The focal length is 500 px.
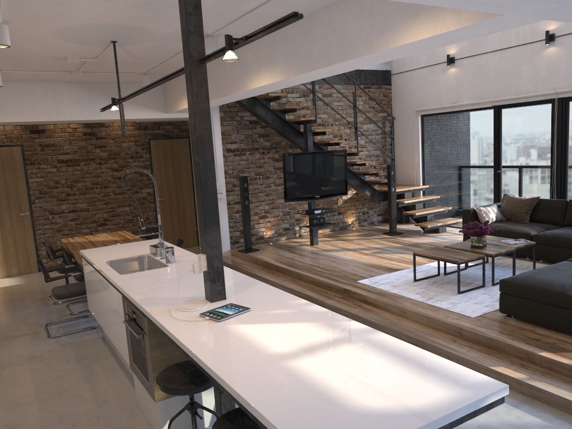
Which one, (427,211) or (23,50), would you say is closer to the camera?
(23,50)

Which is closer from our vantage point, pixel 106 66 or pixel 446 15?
pixel 446 15

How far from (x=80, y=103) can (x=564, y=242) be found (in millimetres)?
6462

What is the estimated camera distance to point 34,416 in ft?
11.8

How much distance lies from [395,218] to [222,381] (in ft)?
22.7

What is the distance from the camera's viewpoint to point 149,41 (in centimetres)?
463

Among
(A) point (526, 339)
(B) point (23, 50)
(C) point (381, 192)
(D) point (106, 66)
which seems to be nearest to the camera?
(A) point (526, 339)

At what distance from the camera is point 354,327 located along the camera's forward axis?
2.47 m

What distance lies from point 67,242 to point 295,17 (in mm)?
5551

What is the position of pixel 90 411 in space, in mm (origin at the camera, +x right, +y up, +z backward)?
(-1422, -1383, -3608)

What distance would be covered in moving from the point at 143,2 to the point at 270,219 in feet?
17.6

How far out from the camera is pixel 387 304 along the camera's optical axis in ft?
16.4

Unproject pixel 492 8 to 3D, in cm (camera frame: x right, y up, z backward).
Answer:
(73, 76, -175)

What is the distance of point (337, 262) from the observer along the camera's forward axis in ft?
22.3

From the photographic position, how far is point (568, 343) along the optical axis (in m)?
3.77

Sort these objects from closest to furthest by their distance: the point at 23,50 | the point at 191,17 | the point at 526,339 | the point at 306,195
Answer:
the point at 191,17, the point at 526,339, the point at 23,50, the point at 306,195

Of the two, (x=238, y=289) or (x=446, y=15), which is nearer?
(x=446, y=15)

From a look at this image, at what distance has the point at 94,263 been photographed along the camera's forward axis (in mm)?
4374

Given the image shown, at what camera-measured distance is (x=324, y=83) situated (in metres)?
7.68

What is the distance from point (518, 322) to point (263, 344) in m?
2.88

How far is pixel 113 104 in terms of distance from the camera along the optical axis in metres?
4.39

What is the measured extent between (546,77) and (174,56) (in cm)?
517

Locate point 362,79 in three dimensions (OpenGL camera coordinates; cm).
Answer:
(142, 266, -925)
